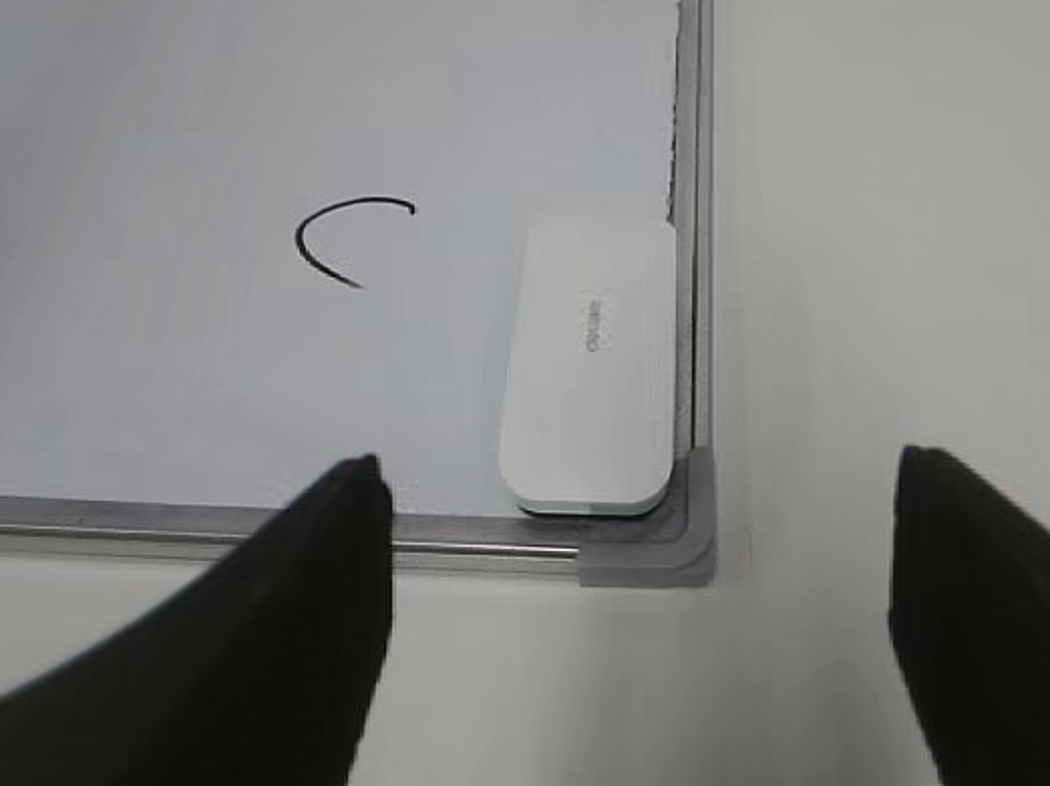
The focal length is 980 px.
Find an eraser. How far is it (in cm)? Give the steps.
Position in the image: (588, 368)
Edge pixels: (509, 355), (676, 355)
Size in the image = 676 - 509 = 167 px
Physical size: about 6.6 cm
Depth = focal length * physical size / size in the image = 980 * 6.6 / 167 = 38.7 cm
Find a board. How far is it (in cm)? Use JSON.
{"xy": [202, 109], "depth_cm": 49.5}
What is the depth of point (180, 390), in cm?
39.3
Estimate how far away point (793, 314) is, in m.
0.419
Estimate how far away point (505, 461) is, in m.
0.352
